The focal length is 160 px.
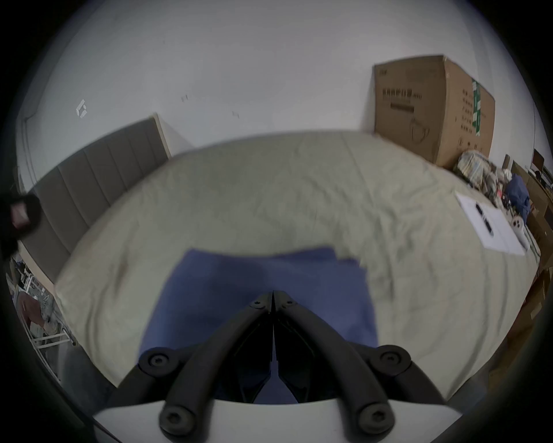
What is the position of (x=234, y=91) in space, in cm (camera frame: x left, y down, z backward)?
(25.9, -79.7, -77.3)

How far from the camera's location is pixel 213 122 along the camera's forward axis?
0.903m

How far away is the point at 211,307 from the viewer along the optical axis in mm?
149

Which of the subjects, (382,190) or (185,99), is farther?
(185,99)

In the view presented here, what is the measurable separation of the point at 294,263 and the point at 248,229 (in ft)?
0.326

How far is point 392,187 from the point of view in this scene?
11.83 inches

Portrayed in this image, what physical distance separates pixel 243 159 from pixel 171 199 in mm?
263

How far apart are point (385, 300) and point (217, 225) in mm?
263

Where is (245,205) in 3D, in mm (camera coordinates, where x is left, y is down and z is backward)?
(58, -31, -301)

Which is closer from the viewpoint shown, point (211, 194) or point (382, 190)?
point (382, 190)

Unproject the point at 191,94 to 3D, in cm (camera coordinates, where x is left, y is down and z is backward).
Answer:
(55.6, -82.9, -75.8)

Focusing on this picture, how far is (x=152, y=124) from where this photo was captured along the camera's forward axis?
76.7cm

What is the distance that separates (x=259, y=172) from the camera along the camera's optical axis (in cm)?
40.8

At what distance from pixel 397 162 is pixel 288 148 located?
0.377 meters

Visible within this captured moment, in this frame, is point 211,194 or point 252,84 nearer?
point 211,194

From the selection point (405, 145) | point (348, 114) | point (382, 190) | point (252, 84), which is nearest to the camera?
point (382, 190)

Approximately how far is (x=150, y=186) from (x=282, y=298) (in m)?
0.626

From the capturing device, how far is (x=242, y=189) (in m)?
0.350

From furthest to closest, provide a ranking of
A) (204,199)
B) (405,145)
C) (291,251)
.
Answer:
1. (405,145)
2. (204,199)
3. (291,251)

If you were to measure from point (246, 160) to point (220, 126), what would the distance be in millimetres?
673

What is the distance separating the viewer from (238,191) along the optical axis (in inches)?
13.48

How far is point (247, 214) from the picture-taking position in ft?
0.918

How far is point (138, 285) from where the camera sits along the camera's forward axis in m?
0.178
